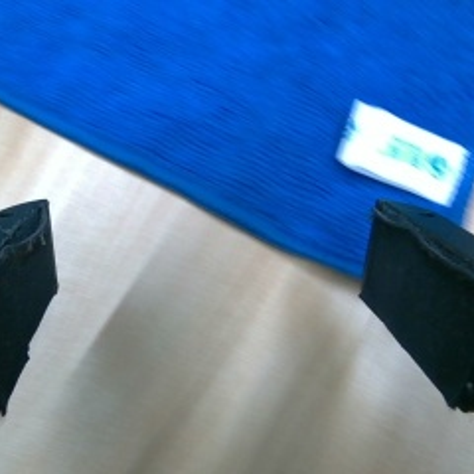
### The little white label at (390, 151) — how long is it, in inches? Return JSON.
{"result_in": 1.4}

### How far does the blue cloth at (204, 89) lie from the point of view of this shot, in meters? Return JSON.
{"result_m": 0.146}

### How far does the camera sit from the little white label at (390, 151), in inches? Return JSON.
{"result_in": 5.2}

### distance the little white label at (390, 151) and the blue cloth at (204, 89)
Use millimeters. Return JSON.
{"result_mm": 63}

